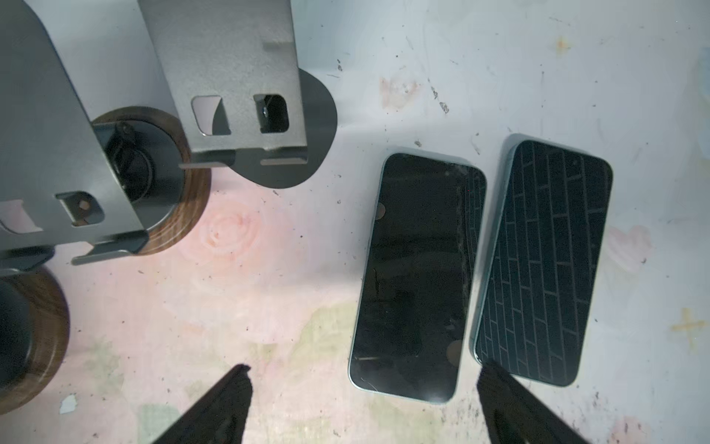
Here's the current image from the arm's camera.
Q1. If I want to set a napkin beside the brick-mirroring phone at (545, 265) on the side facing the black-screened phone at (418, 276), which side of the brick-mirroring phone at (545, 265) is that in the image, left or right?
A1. left

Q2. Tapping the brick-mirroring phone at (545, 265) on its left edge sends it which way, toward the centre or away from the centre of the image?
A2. away from the centre

